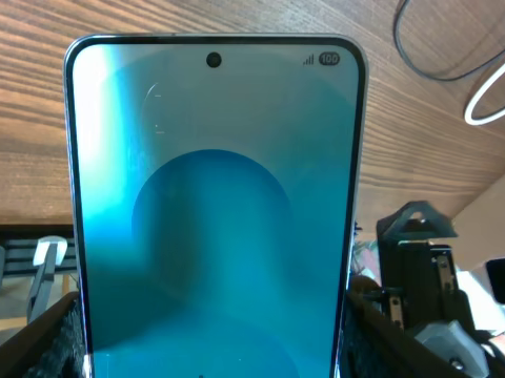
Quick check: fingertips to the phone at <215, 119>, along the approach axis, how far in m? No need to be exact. 0.01 metres forward.
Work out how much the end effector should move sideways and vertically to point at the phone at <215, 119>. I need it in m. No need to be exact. That's 0.00 metres right and 0.05 metres up.
